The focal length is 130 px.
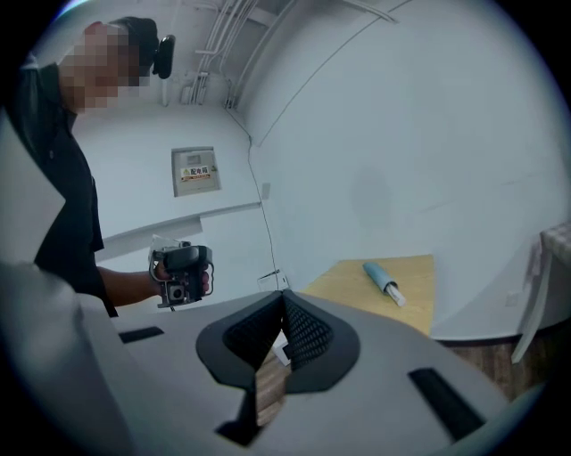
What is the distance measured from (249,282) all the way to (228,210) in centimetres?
75.9

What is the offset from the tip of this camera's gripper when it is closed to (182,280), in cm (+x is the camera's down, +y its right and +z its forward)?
(4.4, -17.8, 9.0)

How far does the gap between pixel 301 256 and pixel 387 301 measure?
3.211ft

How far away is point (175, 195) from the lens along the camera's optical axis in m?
1.03

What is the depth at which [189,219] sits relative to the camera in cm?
113.6

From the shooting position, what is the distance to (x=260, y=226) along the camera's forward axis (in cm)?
144.9

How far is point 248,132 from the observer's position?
150.0cm

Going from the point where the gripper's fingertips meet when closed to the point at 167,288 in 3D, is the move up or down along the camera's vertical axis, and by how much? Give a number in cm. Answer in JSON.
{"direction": "down", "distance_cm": 5.4}

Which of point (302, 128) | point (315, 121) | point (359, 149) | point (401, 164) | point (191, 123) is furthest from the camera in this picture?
point (191, 123)

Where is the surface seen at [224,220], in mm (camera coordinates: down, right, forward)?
(-62, -605, 1253)

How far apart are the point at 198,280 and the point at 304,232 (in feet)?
3.48

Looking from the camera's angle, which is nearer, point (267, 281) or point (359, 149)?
point (359, 149)

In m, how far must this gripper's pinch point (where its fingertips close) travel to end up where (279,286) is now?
1.45

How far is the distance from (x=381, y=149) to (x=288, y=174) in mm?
776

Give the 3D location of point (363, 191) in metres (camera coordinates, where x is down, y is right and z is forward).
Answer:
(-0.210, 0.466, 0.735)

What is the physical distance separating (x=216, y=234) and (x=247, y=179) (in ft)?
2.25

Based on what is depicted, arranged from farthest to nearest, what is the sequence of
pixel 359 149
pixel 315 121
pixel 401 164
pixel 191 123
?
pixel 191 123
pixel 315 121
pixel 359 149
pixel 401 164

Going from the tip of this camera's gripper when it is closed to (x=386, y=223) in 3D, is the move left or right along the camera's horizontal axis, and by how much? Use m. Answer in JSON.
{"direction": "right", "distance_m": 0.585}

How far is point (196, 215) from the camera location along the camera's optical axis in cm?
111.1

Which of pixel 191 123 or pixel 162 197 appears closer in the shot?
pixel 162 197

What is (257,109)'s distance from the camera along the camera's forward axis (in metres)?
1.26

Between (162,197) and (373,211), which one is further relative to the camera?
(162,197)

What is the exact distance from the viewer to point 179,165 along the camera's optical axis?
108.1 cm

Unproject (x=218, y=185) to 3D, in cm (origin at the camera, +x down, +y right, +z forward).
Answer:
(-42.3, -69.8, 126.9)

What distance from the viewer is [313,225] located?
1111 mm

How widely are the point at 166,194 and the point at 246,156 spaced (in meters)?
0.96

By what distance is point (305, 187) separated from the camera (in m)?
1.07
